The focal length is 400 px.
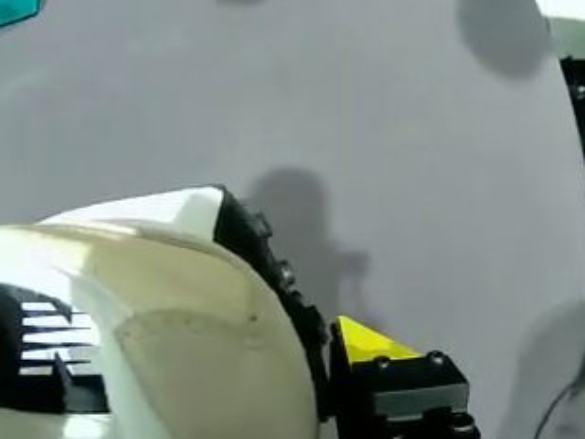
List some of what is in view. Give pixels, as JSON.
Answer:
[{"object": "white shoe", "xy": [88, 385]}]

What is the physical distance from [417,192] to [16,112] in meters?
0.42

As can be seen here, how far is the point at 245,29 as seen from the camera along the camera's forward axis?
359 mm

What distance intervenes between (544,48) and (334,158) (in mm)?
319

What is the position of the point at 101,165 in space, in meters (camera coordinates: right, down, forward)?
(-0.179, -0.046, 0.343)

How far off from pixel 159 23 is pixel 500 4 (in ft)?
1.31

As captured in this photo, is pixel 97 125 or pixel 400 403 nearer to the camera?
pixel 400 403

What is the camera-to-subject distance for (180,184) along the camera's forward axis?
1.155 feet

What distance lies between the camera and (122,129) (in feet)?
1.13

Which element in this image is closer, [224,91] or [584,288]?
[224,91]

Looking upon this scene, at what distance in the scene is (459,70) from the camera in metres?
0.38

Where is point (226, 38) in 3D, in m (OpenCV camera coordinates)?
(-0.067, -0.173, 0.357)

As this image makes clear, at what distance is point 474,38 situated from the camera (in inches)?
15.24

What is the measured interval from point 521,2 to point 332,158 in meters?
0.34

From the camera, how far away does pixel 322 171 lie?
0.37m

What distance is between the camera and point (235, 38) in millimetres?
358

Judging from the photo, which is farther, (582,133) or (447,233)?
(582,133)

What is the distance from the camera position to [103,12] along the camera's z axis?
342 mm
